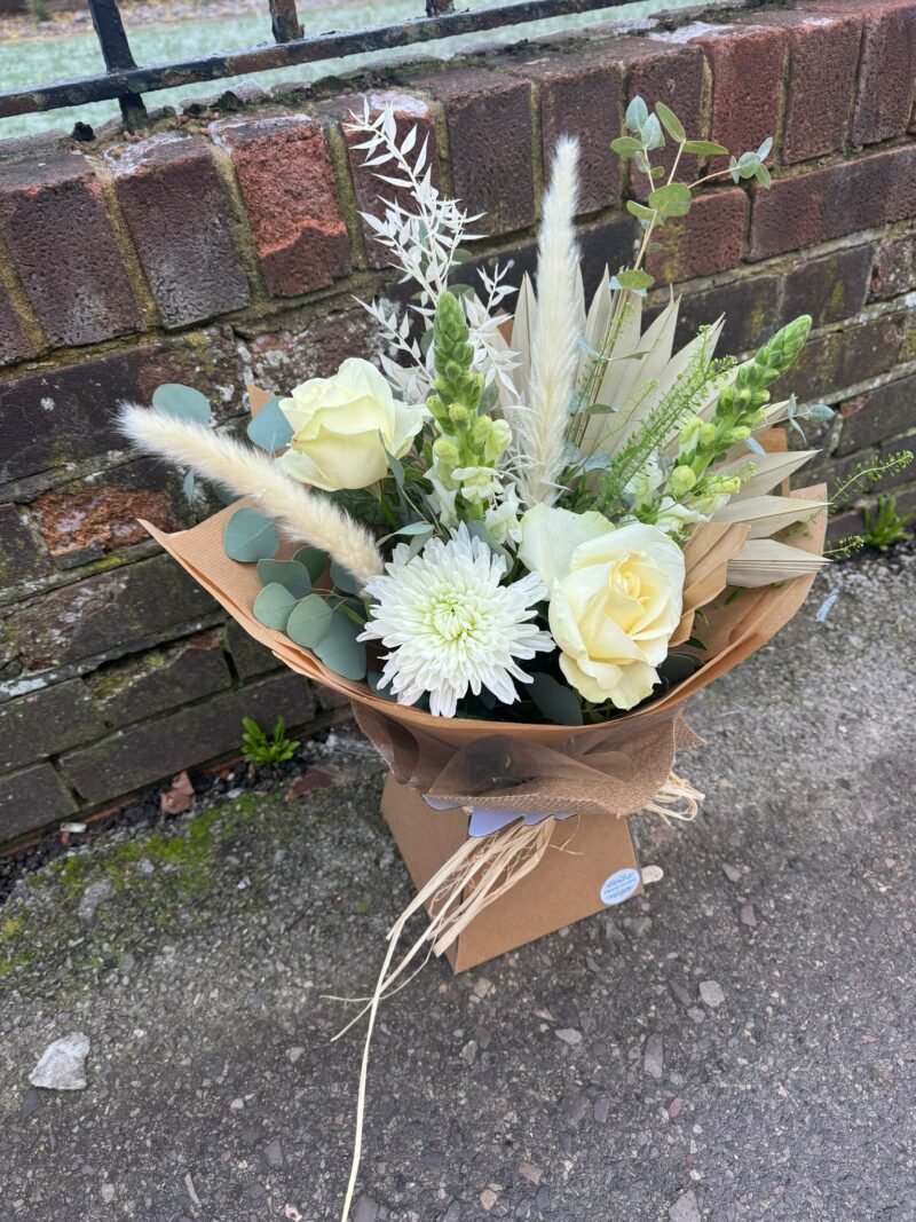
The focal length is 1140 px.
**Question:** Using depth, how far is the cream rose at (607, 599) from the dried bunny tail grass at (554, 333)? [cm]
**Answer:** Roughly 11.1 cm.

**Question:** What's the camera's distance to the mossy brick at (184, 735)? [cm]
**Answer:** Roughly 78.8 cm.

**Question:** Need to know if the cream rose at (607, 599) is further from the camera than the red brick at (180, 227). True or false?
**Answer:** False.

